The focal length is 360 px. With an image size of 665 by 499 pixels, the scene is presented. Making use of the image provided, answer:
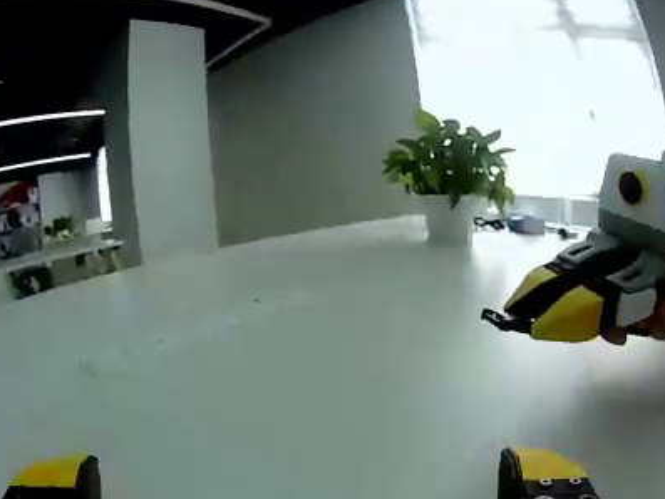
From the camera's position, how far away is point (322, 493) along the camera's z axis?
148mm

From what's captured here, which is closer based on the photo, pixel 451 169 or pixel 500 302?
pixel 500 302

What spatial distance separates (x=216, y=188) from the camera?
369.6 cm

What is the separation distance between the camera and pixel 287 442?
18.9 cm

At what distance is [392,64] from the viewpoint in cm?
237.3

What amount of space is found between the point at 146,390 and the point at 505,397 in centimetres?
28.0

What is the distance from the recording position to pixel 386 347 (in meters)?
0.32

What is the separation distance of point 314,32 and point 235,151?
1447 mm

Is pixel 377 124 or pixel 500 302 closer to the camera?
pixel 500 302

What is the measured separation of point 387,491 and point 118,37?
3220 mm

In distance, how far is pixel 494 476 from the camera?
0.481 feet

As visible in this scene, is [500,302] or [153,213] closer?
[500,302]

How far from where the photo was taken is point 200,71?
8.299 ft

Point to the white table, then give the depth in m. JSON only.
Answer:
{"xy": [242, 426], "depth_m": 0.205}

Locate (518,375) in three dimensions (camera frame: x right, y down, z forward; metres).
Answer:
(0.154, 0.096, 0.247)

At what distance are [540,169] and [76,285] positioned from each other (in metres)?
2.42

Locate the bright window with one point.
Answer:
(560, 74)

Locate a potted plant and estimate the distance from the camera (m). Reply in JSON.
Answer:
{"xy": [454, 174], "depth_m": 0.839}

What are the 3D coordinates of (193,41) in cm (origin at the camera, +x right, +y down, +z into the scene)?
(-108.3, -179.3, 244.0)

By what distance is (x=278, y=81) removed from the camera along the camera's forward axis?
9.747 ft
